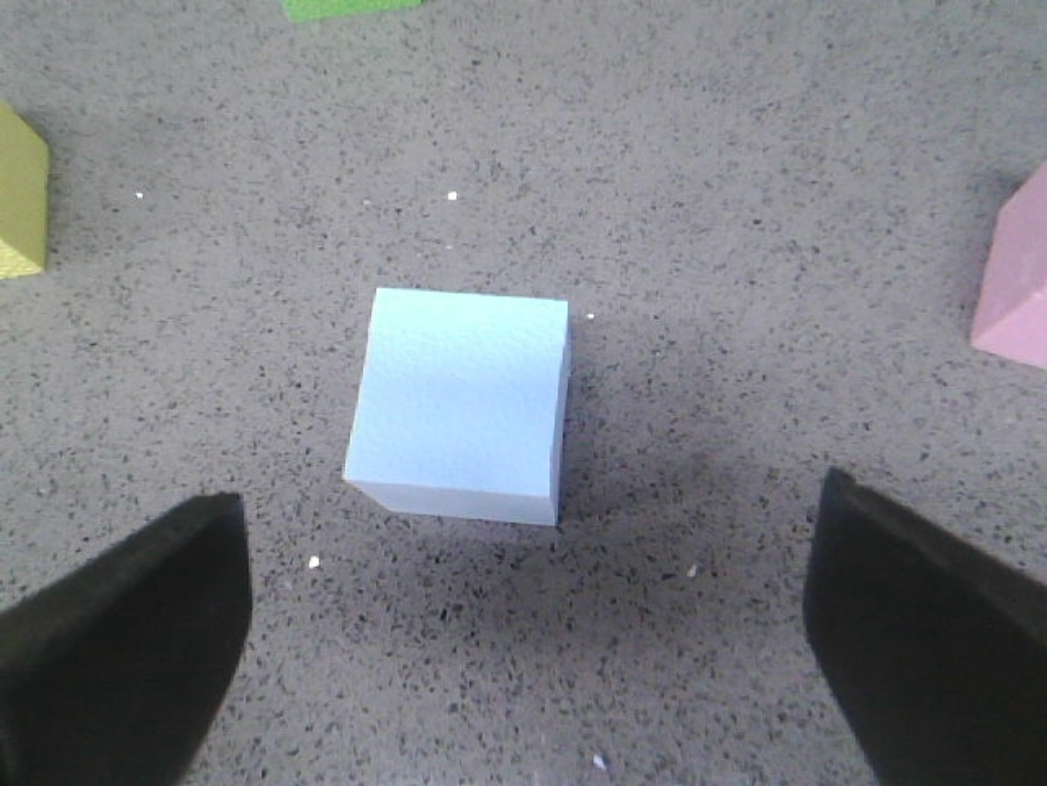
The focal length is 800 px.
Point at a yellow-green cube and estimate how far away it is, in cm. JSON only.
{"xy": [18, 195], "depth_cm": 32.2}
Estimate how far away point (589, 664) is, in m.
0.27
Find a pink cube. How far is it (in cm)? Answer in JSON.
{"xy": [1015, 287], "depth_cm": 26.7}
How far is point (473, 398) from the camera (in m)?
0.23
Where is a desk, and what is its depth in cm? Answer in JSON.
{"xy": [736, 197], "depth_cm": 32.2}
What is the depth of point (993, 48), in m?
0.34
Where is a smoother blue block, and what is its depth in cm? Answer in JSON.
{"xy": [462, 405], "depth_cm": 23.4}
